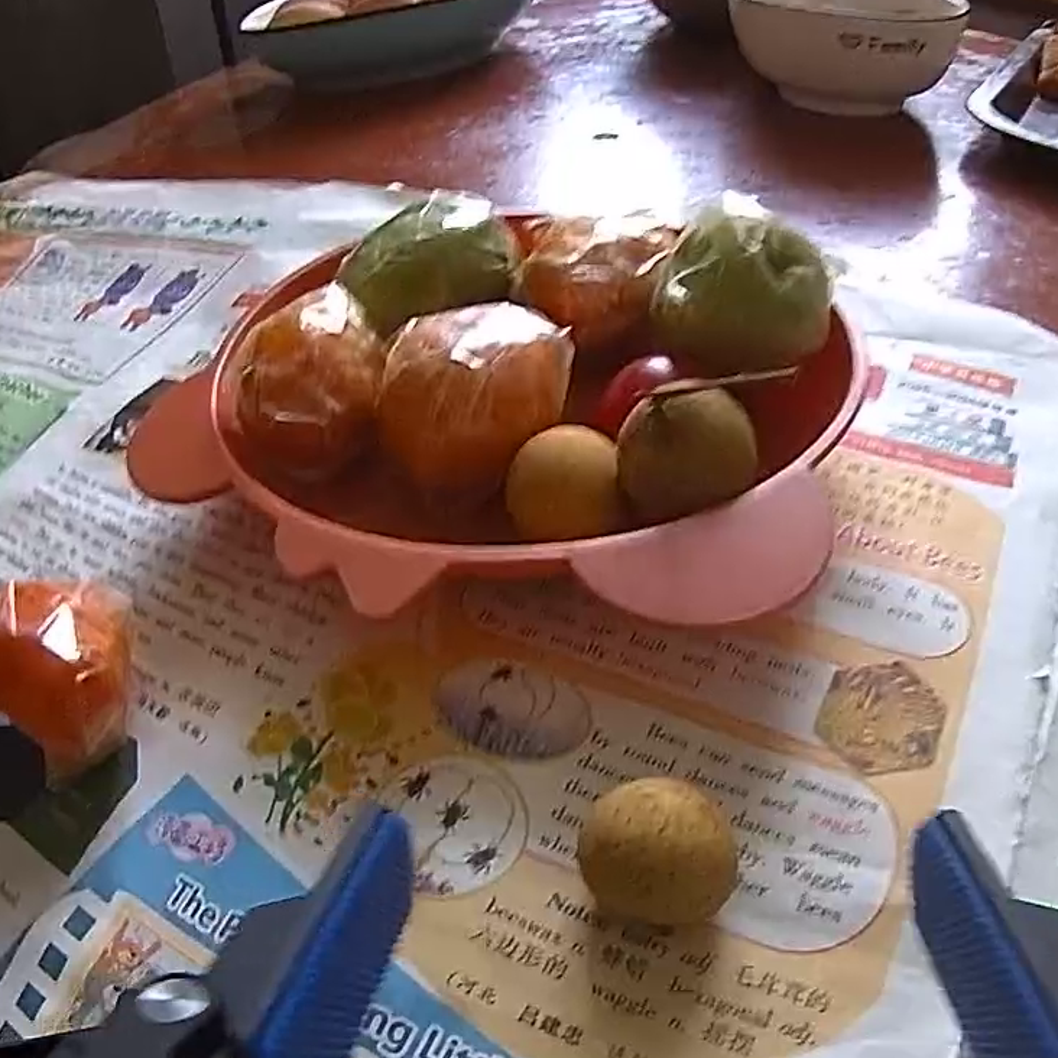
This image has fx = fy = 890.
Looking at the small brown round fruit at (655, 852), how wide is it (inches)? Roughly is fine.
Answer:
about 1 inch
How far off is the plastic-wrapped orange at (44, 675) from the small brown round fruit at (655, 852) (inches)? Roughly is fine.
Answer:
about 4 inches
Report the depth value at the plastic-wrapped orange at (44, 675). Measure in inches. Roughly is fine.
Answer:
about 5 inches
